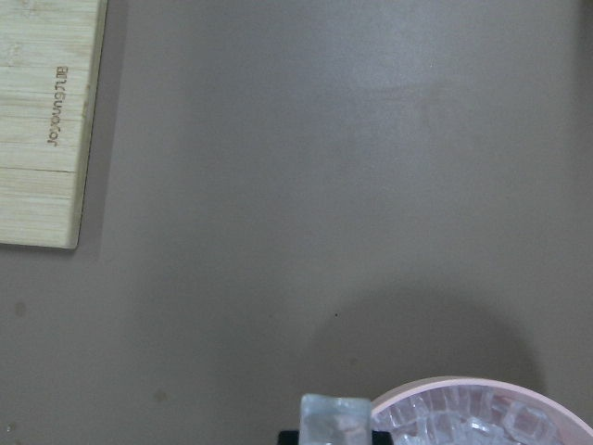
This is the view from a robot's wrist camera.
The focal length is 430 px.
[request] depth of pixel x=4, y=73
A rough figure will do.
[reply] About 37 cm from the camera.
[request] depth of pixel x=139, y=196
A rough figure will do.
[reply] About 38 cm from the camera.
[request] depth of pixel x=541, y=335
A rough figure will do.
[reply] About 35 cm from the camera.
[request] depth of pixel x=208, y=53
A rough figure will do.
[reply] About 38 cm from the camera.
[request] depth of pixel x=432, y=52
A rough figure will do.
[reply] About 37 cm from the camera.
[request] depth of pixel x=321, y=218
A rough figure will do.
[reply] About 37 cm from the camera.
